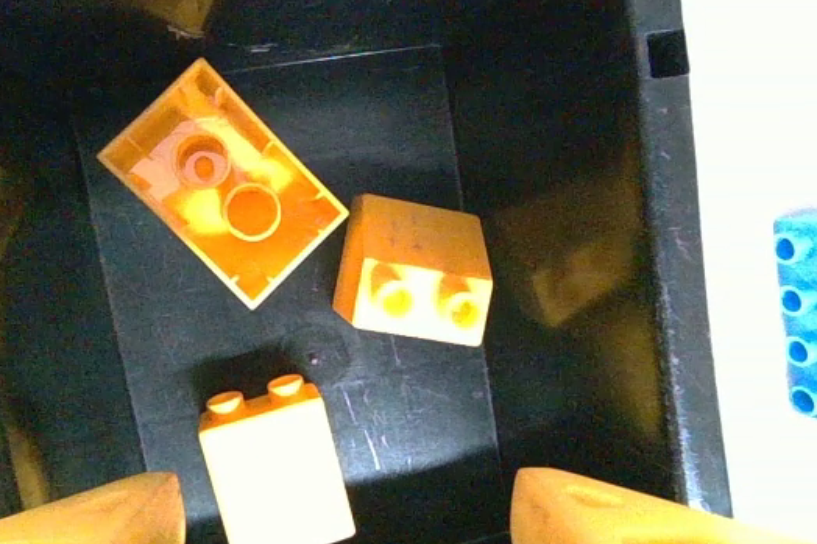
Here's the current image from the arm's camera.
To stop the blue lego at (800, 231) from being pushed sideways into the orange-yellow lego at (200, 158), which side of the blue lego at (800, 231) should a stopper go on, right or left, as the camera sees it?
left
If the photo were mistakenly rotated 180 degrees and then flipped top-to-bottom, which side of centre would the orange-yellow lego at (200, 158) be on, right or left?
right
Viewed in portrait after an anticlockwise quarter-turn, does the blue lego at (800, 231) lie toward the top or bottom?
top
